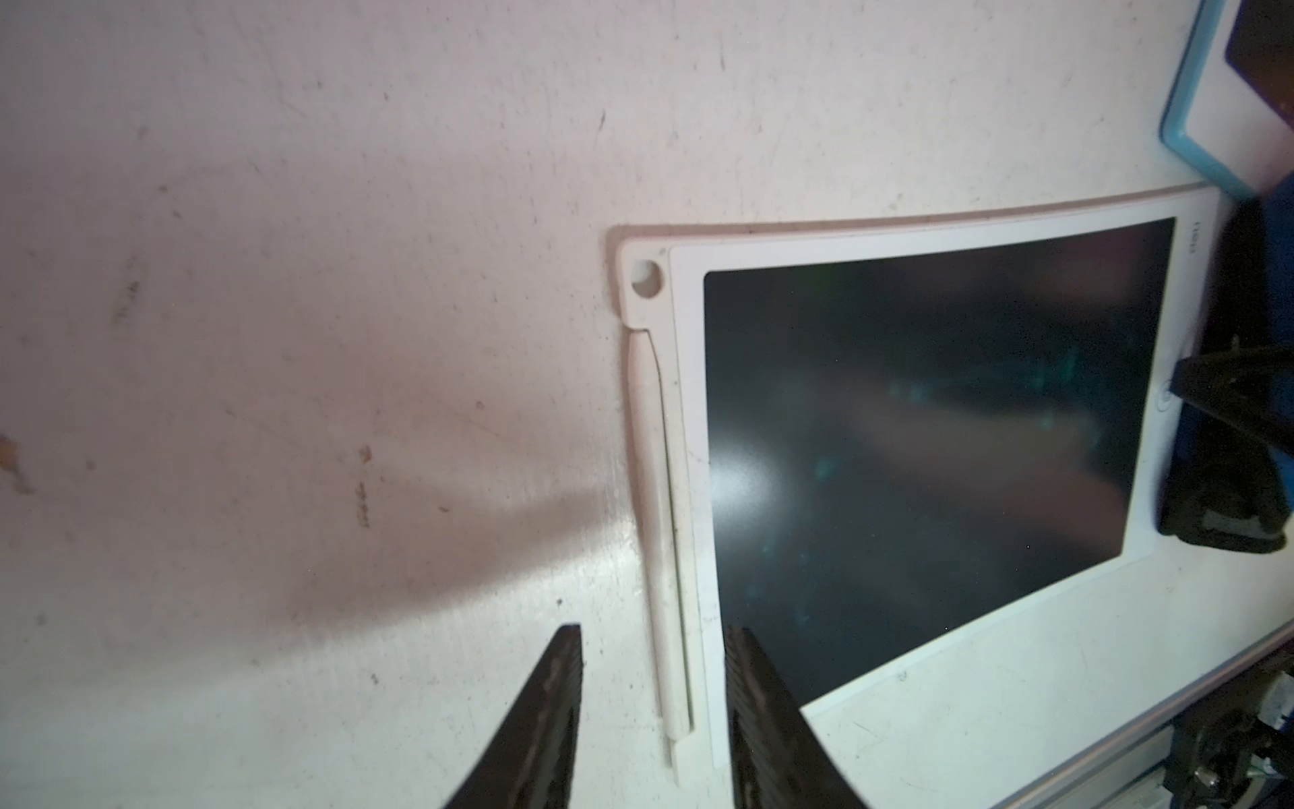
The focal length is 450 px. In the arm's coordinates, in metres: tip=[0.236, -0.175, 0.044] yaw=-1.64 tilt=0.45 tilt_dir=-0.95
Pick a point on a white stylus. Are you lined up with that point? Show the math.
White stylus: at (652, 490)
Where the gripper would land: (605, 570)
Offset right in the image ≈ 0.014 m
Offset up in the image ≈ 0.021 m
Image right, in the arm's axes = (cos(yaw), sin(yaw)) = (cos(-1.64), sin(-1.64)) = (-0.069, -0.998)
Image up, in the arm's axes = (-sin(yaw), cos(yaw)) = (0.998, -0.069)
Move = offset right · image right + offset up · image up = 0.014 · (-0.069, -0.998) + 0.021 · (0.998, -0.069) = (0.020, -0.015) m
Goal = tip + move = (0.236, -0.175) + (0.020, -0.015) = (0.256, -0.190) m
Length of the move = √(0.020² + (-0.015)²) = 0.025 m
Lined up (within 0.02 m)? 0.025 ≥ 0.02, so no
